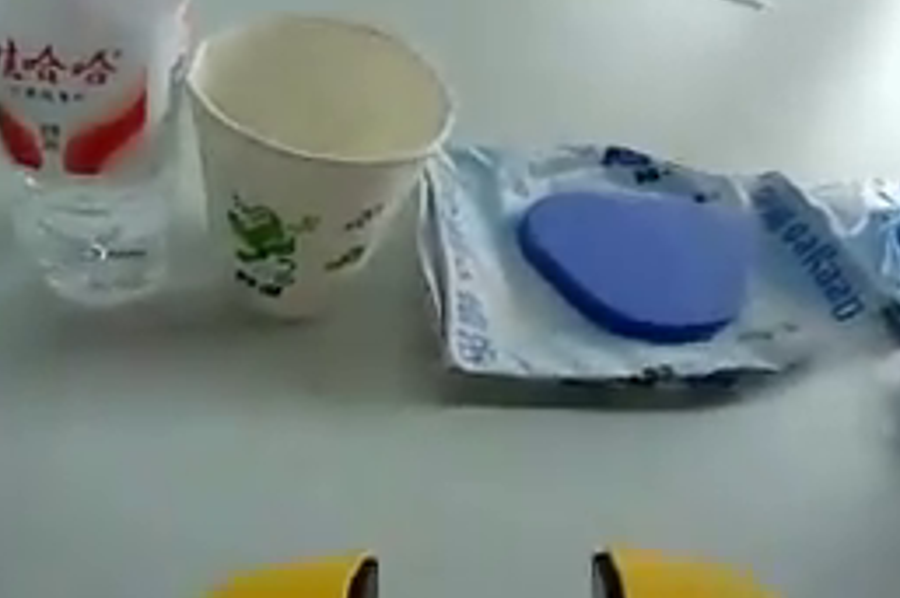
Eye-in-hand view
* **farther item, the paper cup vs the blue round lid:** the blue round lid
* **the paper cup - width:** 7 centimetres
